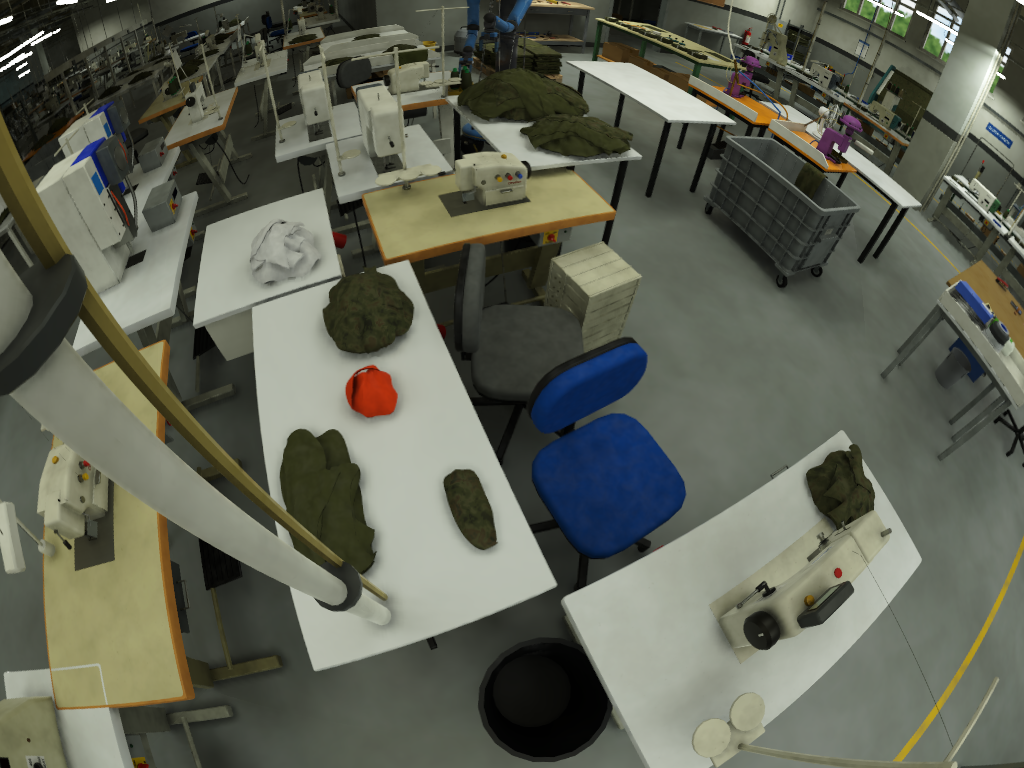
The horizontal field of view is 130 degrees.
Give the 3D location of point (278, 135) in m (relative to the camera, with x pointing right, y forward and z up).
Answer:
(-1.462, 2.267, 1.556)

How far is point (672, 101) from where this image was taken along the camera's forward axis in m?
2.930

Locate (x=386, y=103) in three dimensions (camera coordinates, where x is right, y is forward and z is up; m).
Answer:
(-0.576, 1.742, 1.288)

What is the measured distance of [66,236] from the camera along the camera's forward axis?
115.9 centimetres

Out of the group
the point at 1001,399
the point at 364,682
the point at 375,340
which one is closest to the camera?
the point at 375,340

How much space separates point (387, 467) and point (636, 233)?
2.604 metres

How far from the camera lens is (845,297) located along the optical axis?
2.875 metres

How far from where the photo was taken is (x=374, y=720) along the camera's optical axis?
51.07 inches

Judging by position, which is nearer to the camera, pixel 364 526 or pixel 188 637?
pixel 364 526

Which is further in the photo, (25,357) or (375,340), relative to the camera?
(375,340)

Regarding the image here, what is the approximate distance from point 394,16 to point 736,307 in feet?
21.579

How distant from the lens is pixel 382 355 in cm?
131.1

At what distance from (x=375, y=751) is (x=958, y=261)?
7.607 m

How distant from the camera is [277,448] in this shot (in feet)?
3.644

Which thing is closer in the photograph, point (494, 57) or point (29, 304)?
point (29, 304)

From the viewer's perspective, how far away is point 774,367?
93.89 inches

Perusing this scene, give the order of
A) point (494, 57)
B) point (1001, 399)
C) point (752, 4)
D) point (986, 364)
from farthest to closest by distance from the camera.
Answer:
point (752, 4) > point (494, 57) > point (1001, 399) > point (986, 364)

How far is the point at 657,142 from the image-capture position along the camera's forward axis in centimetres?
407.4

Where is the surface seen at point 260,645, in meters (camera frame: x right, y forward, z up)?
(-1.009, 1.403, -1.049)

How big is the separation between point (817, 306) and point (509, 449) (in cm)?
253.3

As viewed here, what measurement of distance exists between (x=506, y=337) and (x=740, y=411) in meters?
1.360

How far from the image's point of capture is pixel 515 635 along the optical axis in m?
1.538

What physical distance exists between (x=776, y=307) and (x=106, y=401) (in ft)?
10.777
